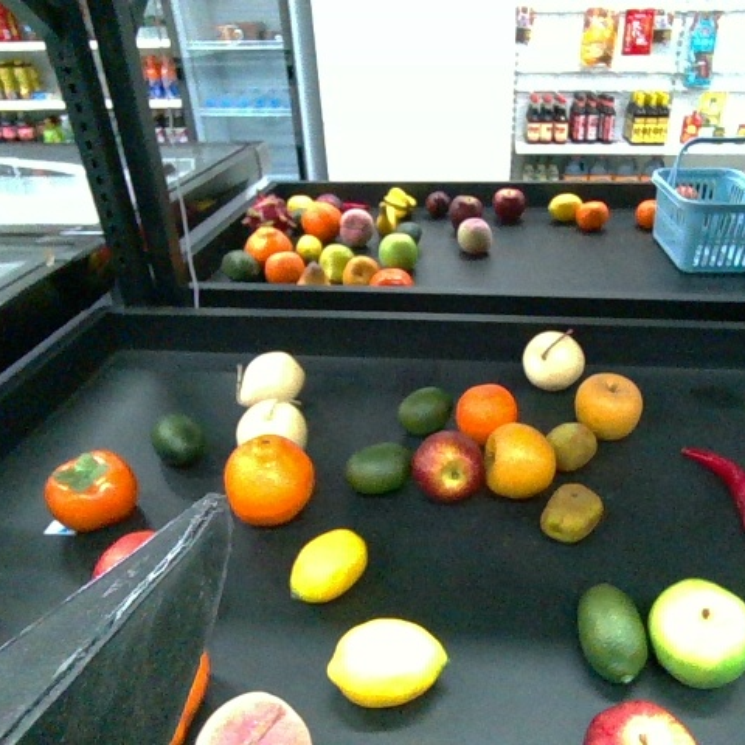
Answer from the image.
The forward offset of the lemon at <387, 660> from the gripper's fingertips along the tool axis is 24 centimetres.
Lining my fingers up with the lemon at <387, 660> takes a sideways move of 5 centimetres to the left.
